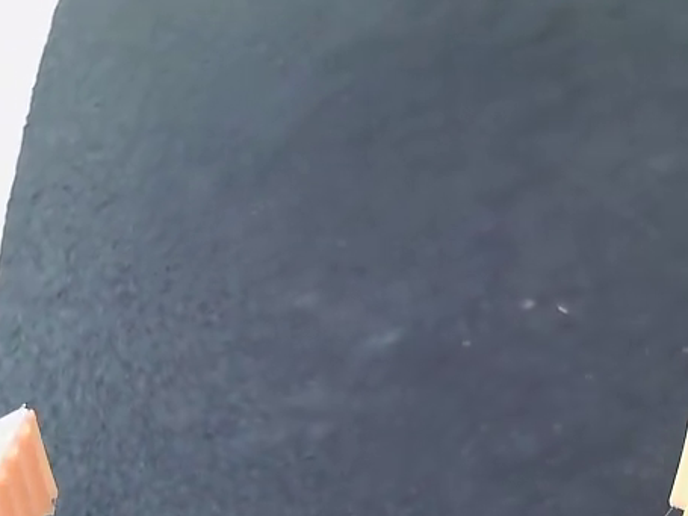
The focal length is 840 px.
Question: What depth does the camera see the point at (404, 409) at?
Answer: 36.8 cm

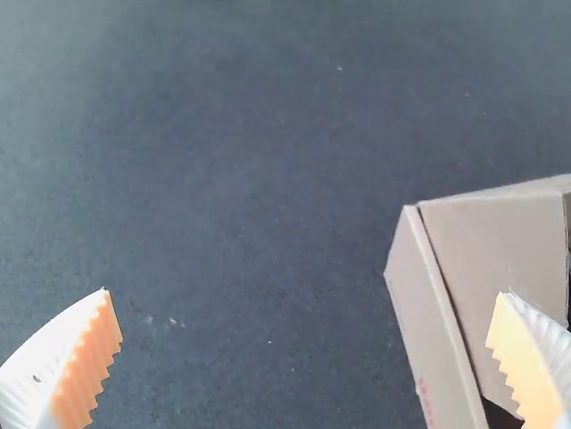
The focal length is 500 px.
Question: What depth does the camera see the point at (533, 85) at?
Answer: 40.7 cm

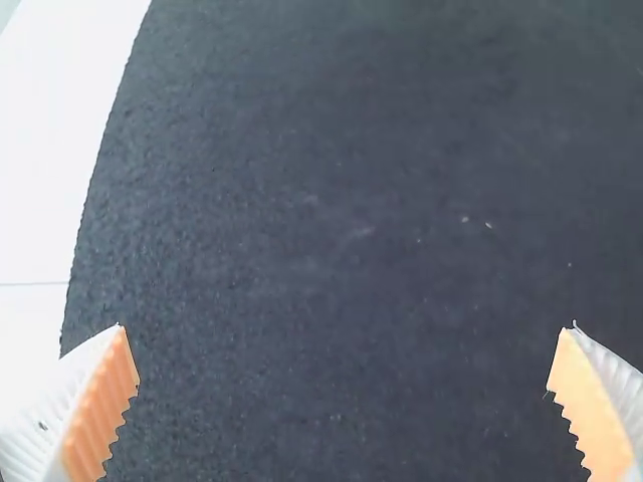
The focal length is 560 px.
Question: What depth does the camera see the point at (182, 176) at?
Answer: 40.1 cm

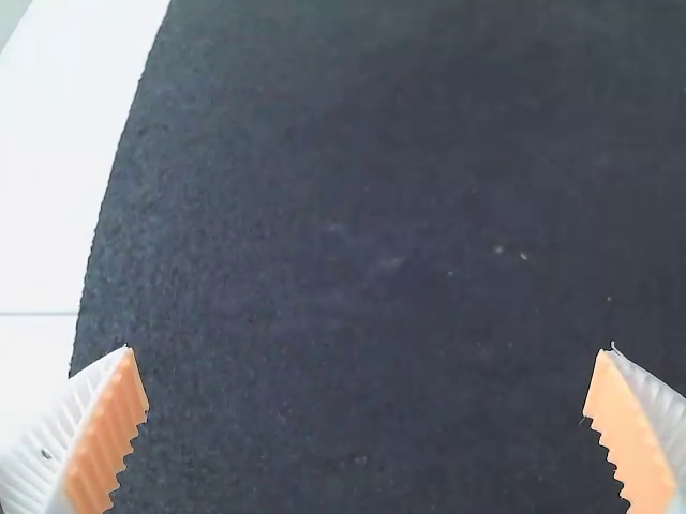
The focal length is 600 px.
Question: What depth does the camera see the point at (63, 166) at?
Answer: 44.5 cm

